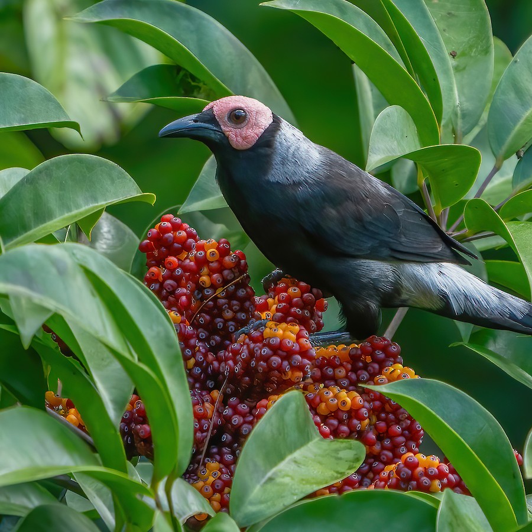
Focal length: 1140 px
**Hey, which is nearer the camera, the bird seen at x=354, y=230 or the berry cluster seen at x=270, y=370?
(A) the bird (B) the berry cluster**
B

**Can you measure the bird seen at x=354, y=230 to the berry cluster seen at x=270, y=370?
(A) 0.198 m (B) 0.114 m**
A

